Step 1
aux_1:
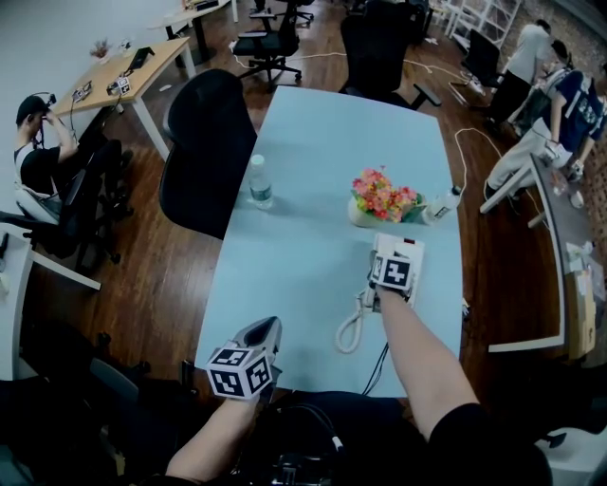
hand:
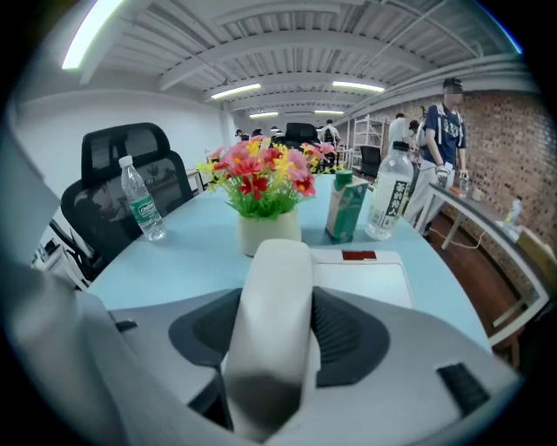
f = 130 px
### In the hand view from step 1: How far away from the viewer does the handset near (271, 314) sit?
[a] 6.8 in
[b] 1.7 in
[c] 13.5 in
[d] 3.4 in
d

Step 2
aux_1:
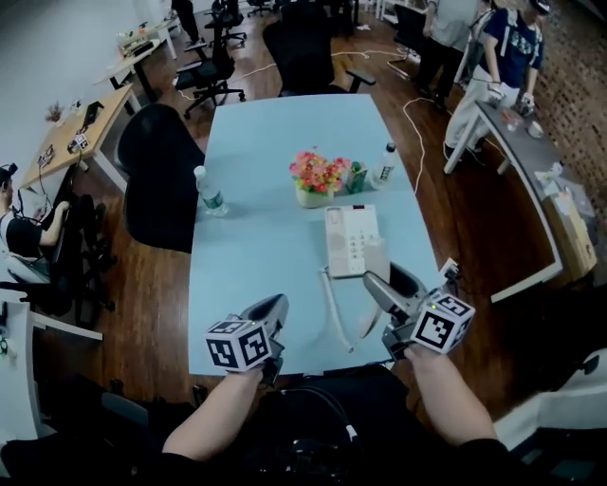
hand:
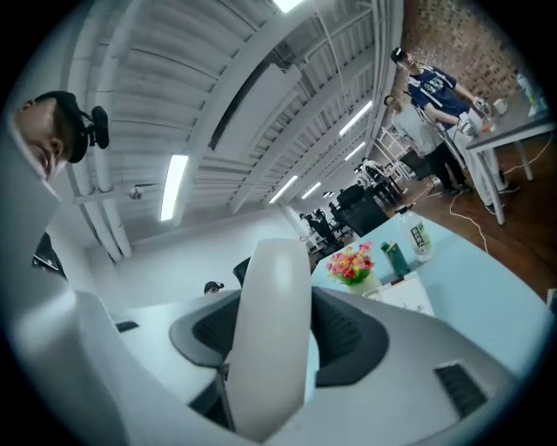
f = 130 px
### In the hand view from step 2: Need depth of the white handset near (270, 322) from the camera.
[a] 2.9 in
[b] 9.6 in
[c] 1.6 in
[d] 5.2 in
a

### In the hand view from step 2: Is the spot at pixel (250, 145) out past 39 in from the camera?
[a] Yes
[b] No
a

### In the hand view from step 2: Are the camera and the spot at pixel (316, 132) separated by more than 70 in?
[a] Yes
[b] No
a

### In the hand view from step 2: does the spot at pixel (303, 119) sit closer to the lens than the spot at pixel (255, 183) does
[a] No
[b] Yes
b

